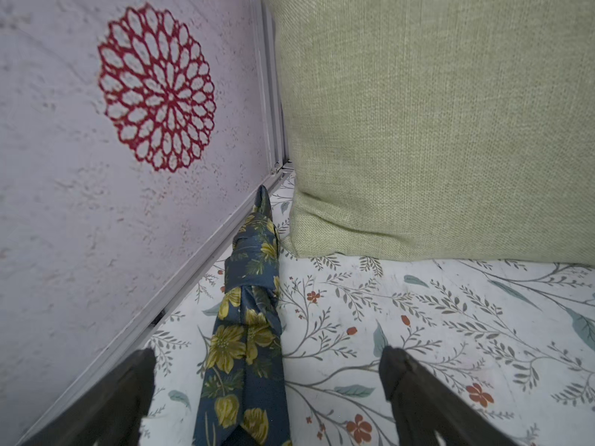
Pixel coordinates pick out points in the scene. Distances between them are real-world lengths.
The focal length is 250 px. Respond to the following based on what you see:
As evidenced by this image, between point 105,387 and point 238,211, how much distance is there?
15.91 inches

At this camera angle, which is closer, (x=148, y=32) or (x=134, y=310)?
(x=148, y=32)

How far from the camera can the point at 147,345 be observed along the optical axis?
0.722 feet

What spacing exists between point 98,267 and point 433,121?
335 millimetres

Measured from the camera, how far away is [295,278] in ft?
0.897

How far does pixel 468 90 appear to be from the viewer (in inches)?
6.77

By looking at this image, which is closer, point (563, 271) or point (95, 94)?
point (95, 94)

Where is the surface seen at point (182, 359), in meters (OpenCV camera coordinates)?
(-0.100, 0.111, 0.209)

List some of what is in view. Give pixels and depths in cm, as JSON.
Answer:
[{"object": "green pillow", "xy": [457, 126], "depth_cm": 18.3}, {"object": "folded blue floral cloth", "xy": [248, 328], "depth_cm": 22.6}]

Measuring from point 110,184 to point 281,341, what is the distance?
0.230 m

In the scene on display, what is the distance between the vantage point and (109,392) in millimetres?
72

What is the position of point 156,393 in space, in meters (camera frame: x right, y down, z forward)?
(-0.112, 0.127, 0.189)

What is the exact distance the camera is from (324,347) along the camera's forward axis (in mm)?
216

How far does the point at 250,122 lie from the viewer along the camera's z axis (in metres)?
0.462

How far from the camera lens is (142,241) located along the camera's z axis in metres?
0.295

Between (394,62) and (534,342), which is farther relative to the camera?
(534,342)

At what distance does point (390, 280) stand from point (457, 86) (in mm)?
168

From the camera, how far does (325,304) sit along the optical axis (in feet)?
0.810
